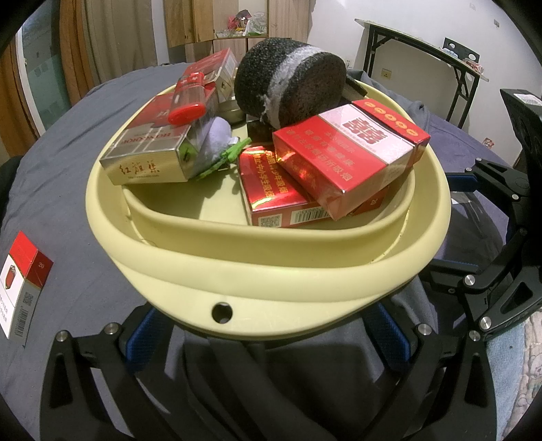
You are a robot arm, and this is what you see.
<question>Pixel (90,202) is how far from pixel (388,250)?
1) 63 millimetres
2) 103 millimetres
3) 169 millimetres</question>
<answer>3</answer>
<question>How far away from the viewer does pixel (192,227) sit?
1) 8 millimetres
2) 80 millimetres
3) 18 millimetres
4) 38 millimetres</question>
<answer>2</answer>
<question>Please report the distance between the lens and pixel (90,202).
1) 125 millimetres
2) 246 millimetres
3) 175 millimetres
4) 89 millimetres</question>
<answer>4</answer>
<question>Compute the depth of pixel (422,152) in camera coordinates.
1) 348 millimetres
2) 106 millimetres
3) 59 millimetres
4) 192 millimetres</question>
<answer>2</answer>
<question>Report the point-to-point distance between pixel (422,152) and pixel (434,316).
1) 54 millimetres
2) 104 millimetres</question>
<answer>2</answer>
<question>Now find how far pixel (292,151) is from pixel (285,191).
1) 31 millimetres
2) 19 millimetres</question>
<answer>2</answer>
